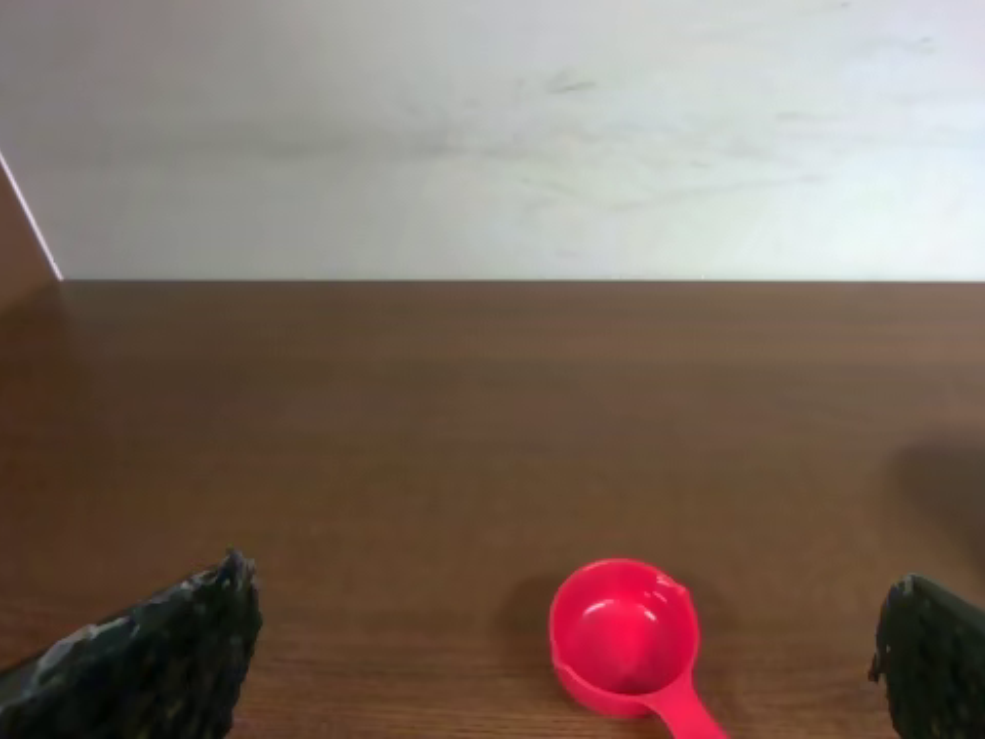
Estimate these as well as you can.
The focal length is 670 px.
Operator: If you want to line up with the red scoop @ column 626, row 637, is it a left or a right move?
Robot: Right
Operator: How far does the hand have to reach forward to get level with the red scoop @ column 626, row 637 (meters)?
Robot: 0.129 meters
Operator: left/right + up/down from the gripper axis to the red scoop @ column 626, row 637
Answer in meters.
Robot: 0.020 meters right; 0.149 meters down
